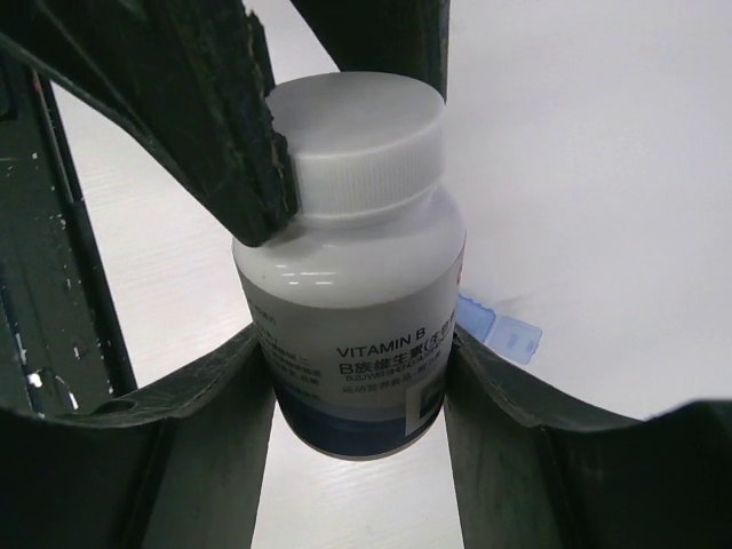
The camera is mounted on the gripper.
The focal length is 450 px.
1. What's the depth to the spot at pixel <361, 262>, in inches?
Approximately 3.2 in.
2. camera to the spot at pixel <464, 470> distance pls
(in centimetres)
Approximately 10.6 cm.
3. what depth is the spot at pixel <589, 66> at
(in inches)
Approximately 14.5 in.
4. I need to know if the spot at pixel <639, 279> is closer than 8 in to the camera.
No.
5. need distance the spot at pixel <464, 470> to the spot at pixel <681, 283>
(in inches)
Approximately 13.8 in.
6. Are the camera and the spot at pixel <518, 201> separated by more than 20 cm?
Yes.
